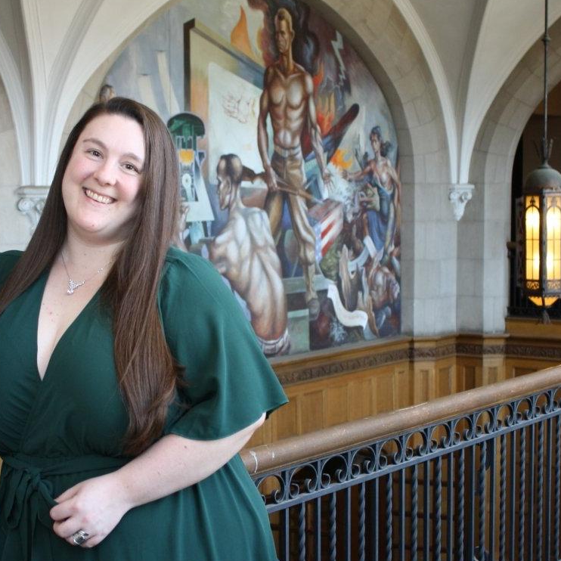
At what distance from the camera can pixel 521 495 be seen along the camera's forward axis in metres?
4.62

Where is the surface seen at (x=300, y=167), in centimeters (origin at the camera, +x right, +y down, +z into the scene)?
(18, -104, 1017)

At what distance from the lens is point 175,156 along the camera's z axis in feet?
6.67

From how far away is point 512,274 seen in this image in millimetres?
14423

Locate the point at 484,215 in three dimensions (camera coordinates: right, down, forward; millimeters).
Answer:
(2255, -714, 12266)

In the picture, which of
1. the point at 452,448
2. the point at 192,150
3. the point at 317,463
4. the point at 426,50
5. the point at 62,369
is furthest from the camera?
the point at 426,50

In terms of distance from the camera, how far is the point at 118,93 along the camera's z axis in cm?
840

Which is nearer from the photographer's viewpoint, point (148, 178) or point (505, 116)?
point (148, 178)

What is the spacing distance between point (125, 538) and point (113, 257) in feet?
1.67

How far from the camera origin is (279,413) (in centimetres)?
1025

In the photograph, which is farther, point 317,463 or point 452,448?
point 452,448

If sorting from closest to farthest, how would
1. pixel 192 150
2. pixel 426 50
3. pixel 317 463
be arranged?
pixel 317 463
pixel 192 150
pixel 426 50

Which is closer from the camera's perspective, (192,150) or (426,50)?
(192,150)

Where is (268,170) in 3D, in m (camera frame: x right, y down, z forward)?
(-0.11, -0.97, 9.75)

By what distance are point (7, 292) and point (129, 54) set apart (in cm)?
665

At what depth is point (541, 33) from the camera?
1126 centimetres

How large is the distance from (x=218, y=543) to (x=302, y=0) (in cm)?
878

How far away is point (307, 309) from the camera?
10363mm

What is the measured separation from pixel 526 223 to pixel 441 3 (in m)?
3.20

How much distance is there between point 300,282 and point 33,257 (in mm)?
8181

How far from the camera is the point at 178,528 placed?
6.45 feet

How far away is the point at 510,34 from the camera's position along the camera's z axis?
11.0 meters

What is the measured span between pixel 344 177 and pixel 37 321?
351 inches
